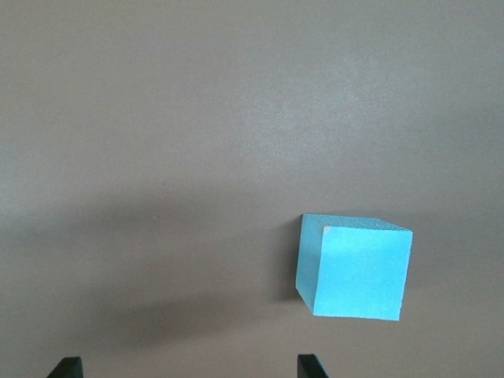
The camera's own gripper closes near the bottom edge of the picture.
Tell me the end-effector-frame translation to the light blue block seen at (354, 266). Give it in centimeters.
right by 10.2 cm / up by 2.6 cm / forward by 7.5 cm
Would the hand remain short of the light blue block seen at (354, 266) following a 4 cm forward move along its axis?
yes
